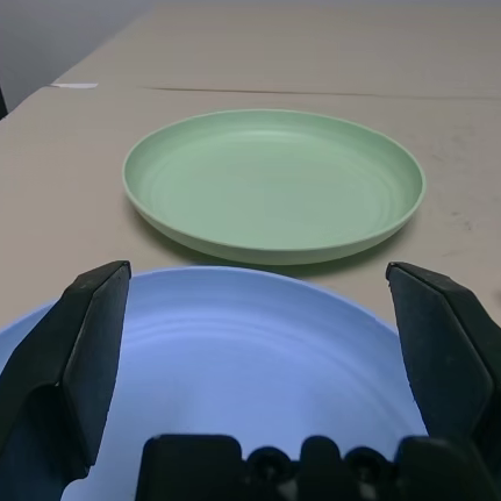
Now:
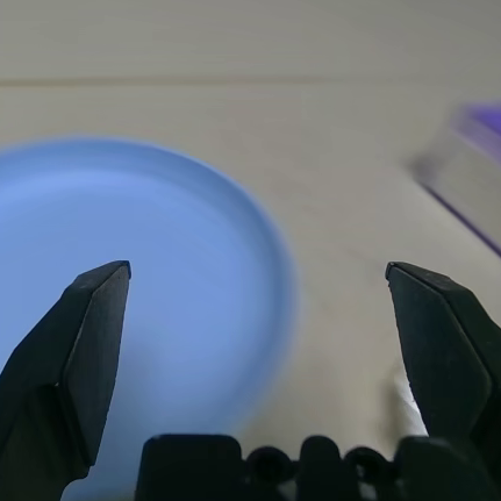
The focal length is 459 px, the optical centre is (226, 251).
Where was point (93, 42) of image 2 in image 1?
[295, 74]
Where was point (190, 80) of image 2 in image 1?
[369, 95]
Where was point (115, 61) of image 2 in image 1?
[310, 83]
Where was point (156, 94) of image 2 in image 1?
[339, 102]
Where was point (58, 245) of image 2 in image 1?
[255, 163]
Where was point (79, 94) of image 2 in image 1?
[281, 99]
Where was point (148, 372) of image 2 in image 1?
[308, 226]
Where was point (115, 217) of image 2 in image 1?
[298, 152]
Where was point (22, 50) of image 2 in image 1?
[243, 77]
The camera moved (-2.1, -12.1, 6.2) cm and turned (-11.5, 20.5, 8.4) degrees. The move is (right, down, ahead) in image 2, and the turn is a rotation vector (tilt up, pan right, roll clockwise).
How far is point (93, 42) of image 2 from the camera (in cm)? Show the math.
In image 1: (295, 74)
Lens distortion: small
With the camera's turn undone = (295, 74) rotated by (11.5, -20.5, -8.4) degrees = (89, -45)
Shift in y = -45 - 42 = -87 px
Pixels from centre = -45 - 251 = -296 px
Depth = (focal length × move down - pixels from centre × move ahead) / shift = (459 × (-12.1) - (-296) × 6.2) / (-87) = (-5553.9 - (-1835.2)) / (-87) = -3718.7 / (-87) = 42.7 cm
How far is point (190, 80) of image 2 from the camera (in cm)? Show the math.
In image 1: (369, 95)
Lens distortion: small
With the camera's turn undone = (369, 95) rotated by (11.5, -20.5, -8.4) degrees = (173, -18)
Shift in y = -18 - 80 = -98 px
Pixels from centre = -18 - 251 = -269 px
Depth = (focal length × move down - pixels from centre × move ahead) / shift = (459 × (-12.1) - (-269) × 6.2) / (-98) = (-5553.9 - (-1667.8)) / (-98) = -3886.1 / (-98) = 39.7 cm
